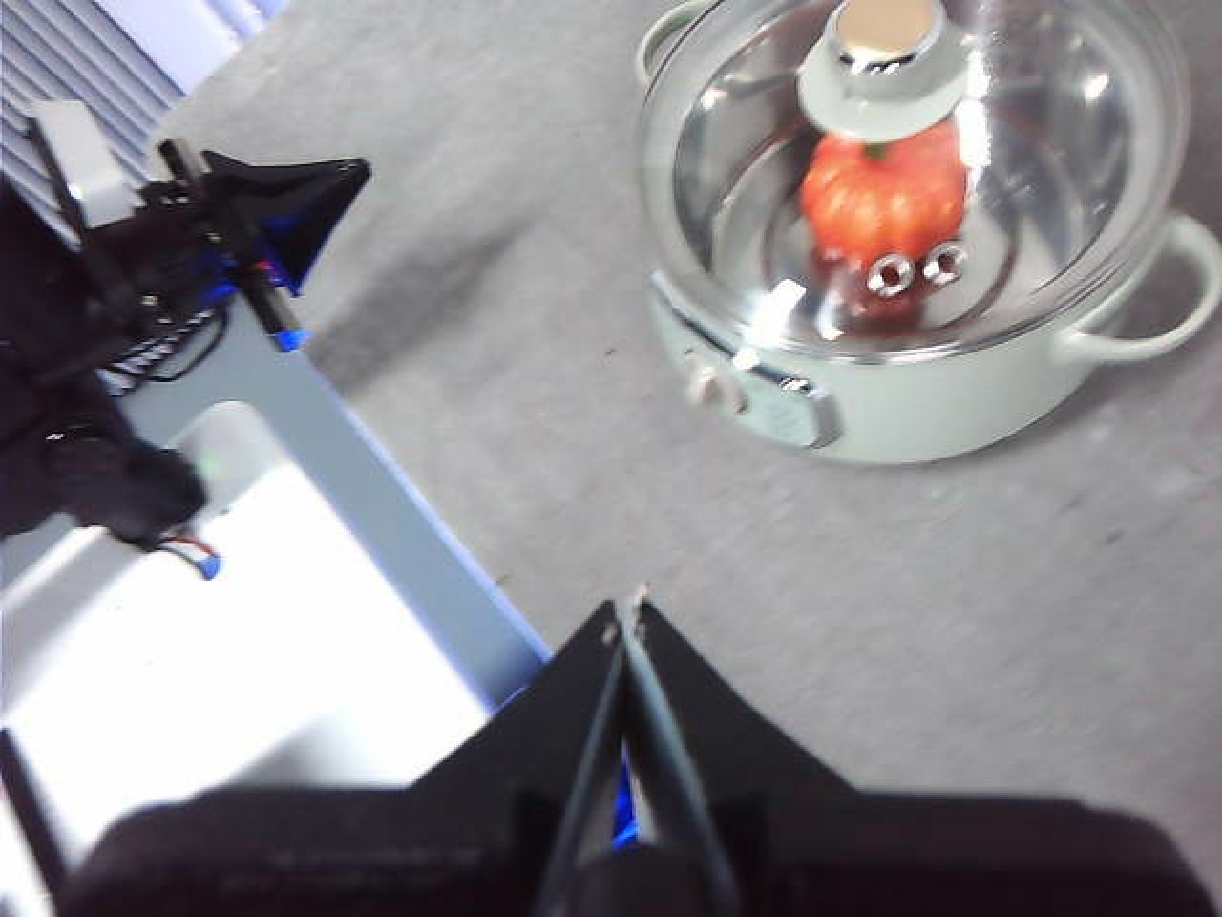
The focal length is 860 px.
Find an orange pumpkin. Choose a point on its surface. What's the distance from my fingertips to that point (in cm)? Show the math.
Where the fingertips would meet: at (625, 622), depth: about 13.4 cm
Orange pumpkin: at (875, 199), depth: about 41.7 cm
Ahead = object depth - fingertip depth = 41.7 - 13.4 = 28.3 cm
Right of the fingertips: about 12.1 cm
Down from the fingertips: about -15.0 cm
Total distance = sqrt(ahead^2 + right^2 + down^2) = sqrt(28.3^2 + 12.1^2 + (-15.0)^2) = 34.2 cm
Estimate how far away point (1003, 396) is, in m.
0.392
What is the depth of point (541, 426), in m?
0.547
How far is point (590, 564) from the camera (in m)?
0.504
